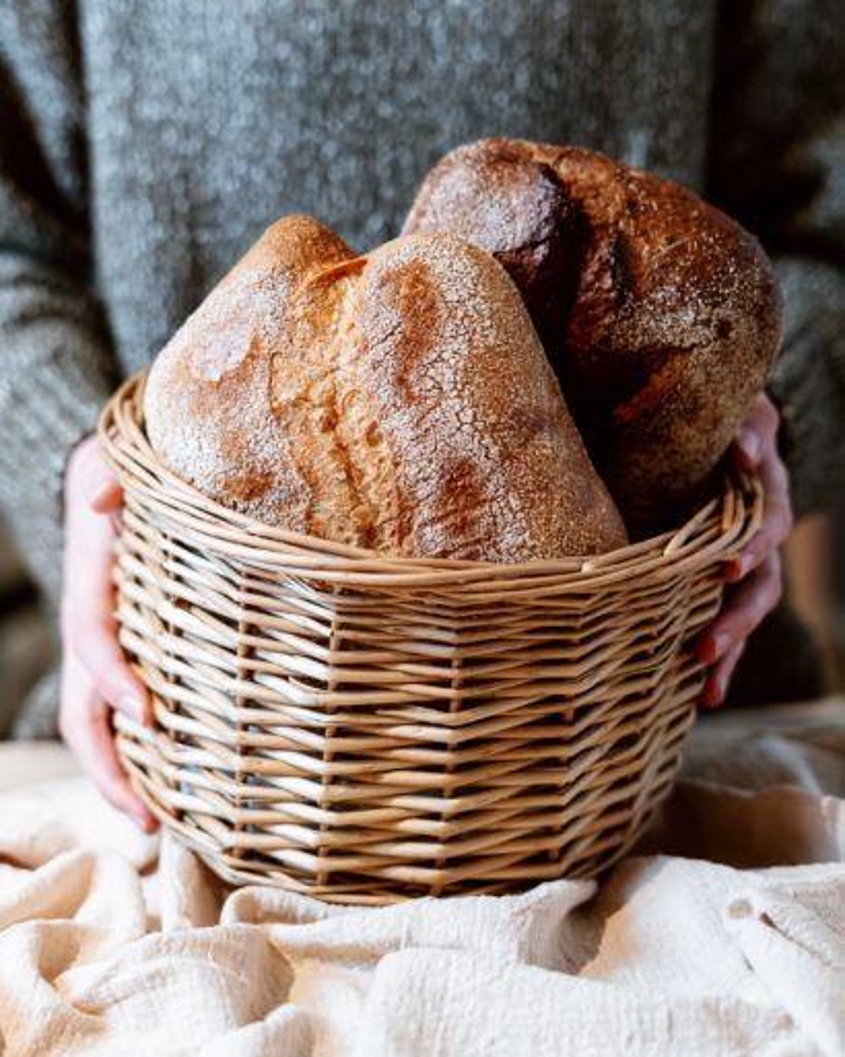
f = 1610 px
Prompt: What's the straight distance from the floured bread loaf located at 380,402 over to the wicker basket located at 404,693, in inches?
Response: The distance from the floured bread loaf located at 380,402 to the wicker basket located at 404,693 is 4.8 in.

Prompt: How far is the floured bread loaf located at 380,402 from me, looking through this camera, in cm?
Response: From where the picture was taken, the floured bread loaf located at 380,402 is about 67.9 cm away.

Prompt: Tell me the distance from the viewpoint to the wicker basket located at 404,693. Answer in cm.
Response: The range from the camera to the wicker basket located at 404,693 is 65.4 cm.

